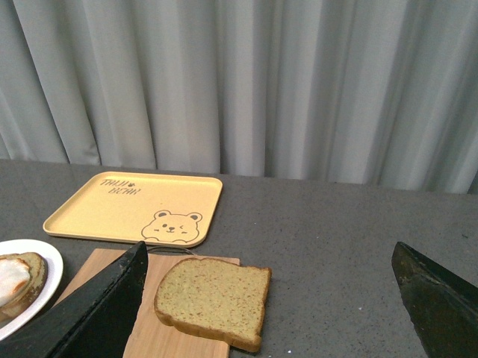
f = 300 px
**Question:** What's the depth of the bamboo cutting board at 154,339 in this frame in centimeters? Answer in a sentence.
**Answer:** The camera is 35.3 cm from the bamboo cutting board at 154,339.

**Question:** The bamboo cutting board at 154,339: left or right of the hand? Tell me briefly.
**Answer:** Going by the photo, left.

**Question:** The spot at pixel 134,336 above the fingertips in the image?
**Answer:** No.

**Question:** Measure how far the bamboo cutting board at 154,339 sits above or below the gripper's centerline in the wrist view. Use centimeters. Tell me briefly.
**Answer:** 27.0 cm down.

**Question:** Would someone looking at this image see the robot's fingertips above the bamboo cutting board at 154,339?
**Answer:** Yes.

